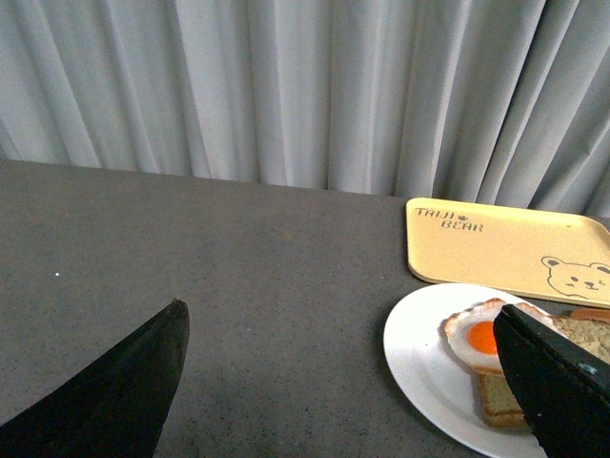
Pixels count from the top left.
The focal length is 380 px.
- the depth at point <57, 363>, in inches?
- The depth is 14.8 in.
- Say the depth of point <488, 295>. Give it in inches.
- Estimated at 17.7 in.
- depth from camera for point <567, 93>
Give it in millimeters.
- Point <567, 93> sits about 544 mm away.
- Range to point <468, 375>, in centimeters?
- It's roughly 36.8 cm from the lens.
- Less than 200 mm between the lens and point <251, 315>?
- no
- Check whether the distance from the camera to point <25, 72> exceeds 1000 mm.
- no
